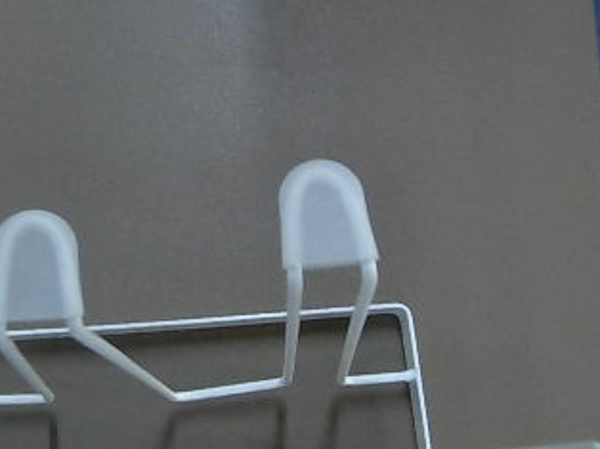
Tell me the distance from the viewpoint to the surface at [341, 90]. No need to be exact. It's about 38 centimeters away.
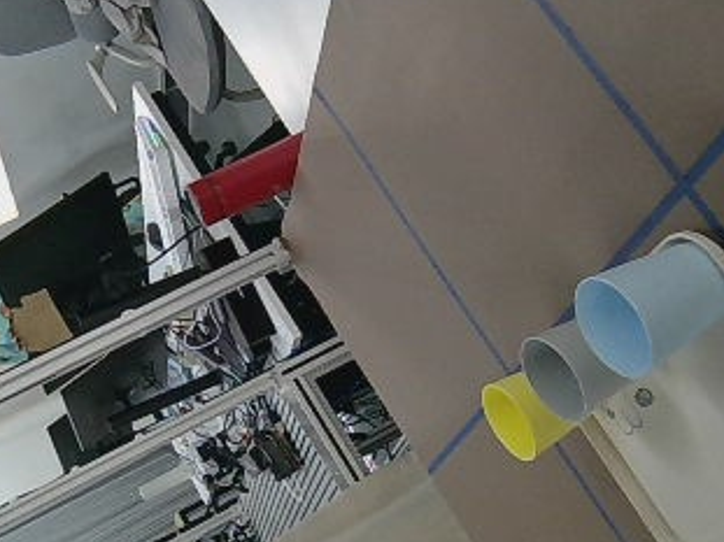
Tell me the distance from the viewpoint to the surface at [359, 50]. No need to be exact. It's about 111 centimeters away.
